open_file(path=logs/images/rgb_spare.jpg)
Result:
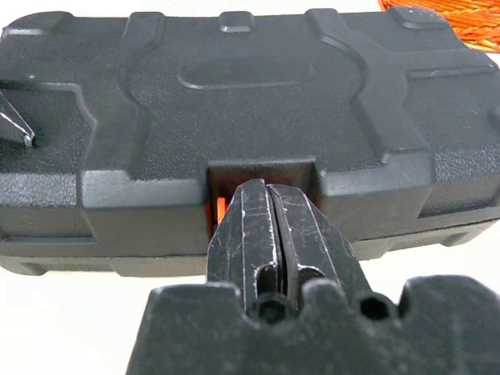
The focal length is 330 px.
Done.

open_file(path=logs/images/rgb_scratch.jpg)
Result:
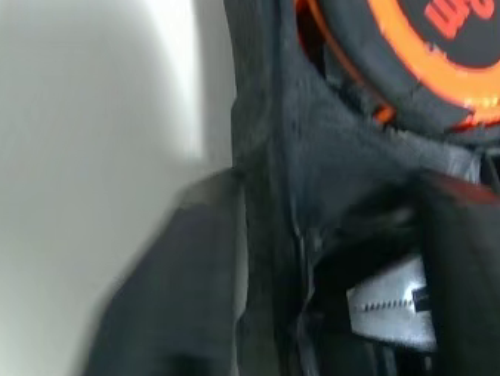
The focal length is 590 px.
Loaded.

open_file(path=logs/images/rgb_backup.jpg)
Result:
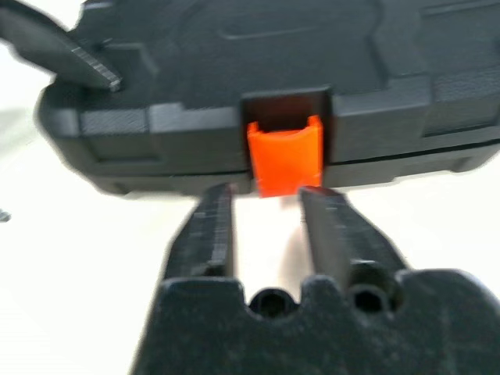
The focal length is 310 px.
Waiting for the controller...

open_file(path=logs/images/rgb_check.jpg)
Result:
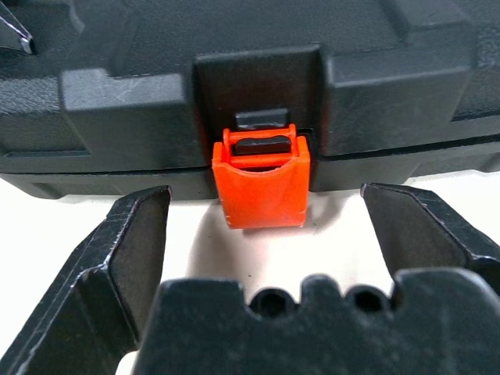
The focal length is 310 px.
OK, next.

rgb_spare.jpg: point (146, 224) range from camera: 11 cm
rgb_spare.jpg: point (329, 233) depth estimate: 8 cm
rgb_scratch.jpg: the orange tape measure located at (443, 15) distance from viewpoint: 10 cm
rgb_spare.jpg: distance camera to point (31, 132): 11 cm
